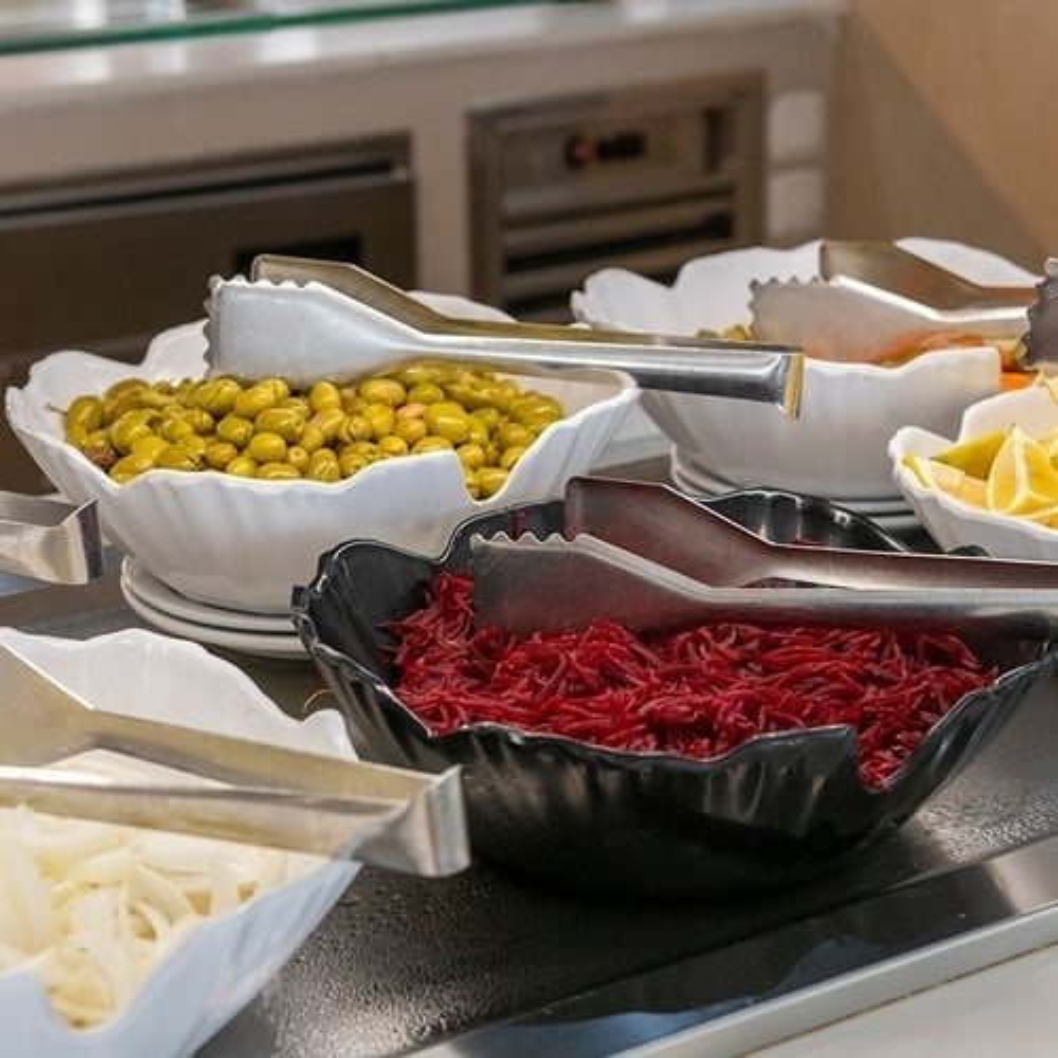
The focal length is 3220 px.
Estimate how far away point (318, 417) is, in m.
1.372
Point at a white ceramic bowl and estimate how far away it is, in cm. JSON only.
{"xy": [830, 388], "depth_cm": 144.4}
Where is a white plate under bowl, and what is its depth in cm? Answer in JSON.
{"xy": [720, 485], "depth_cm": 149.4}
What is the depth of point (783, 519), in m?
1.317
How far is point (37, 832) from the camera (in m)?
1.100
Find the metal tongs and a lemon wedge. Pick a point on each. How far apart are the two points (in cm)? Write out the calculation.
Metal tongs: at (400, 326), depth: about 140.6 cm
Lemon wedge: at (946, 479), depth: about 136.0 cm
Gap in the image plane: about 24.2 cm
Depth gap = 140.6 - 136.0 = 4.6 cm
Total distance = sqrt(gap in the image plane^2 + depth gap^2) = sqrt(24.2^2 + 4.6^2) = 24.6 cm
